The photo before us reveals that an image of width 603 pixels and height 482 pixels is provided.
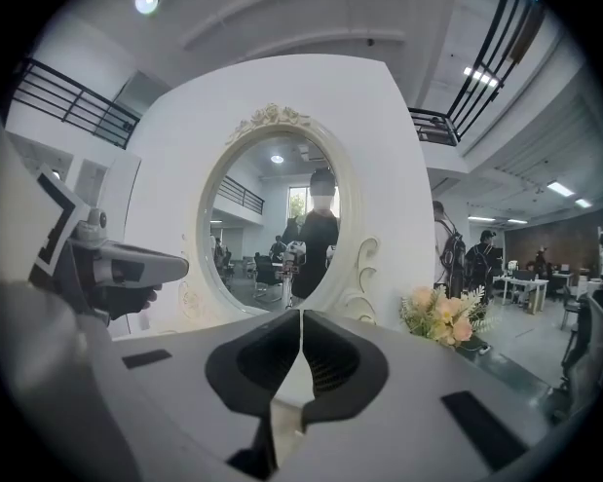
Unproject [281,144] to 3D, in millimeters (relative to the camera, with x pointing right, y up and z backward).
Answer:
(-64, 296, -403)

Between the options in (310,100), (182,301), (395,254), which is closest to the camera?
(395,254)

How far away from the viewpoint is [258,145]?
16.93 inches

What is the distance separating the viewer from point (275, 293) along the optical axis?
37.6 centimetres

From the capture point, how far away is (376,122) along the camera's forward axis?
1.094ft

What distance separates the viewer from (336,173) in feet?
1.069

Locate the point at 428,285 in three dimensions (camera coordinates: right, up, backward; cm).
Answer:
(31.6, -11.4, -29.3)

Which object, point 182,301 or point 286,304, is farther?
point 182,301

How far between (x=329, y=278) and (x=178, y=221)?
1.829 ft

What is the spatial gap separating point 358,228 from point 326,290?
0.493 feet

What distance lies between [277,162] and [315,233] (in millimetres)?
244

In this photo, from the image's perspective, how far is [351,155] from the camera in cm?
33.1

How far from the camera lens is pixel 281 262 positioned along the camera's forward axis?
0.379 metres

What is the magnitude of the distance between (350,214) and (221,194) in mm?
418

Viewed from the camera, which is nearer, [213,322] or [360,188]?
[360,188]

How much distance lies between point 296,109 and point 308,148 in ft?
0.481

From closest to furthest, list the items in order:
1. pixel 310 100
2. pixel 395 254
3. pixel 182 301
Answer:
1. pixel 395 254
2. pixel 310 100
3. pixel 182 301

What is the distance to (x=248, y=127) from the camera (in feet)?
1.304

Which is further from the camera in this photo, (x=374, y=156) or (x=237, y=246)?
(x=237, y=246)

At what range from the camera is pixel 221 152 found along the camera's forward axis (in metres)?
0.427

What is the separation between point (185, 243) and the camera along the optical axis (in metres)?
0.441

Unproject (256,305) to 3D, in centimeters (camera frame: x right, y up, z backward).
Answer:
(-12.5, -18.0, -38.7)

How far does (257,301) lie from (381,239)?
35.9 cm
